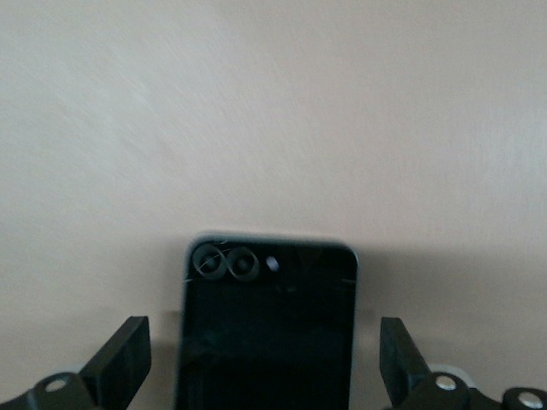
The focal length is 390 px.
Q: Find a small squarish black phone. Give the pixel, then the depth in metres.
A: <268, 330>, 0.157 m
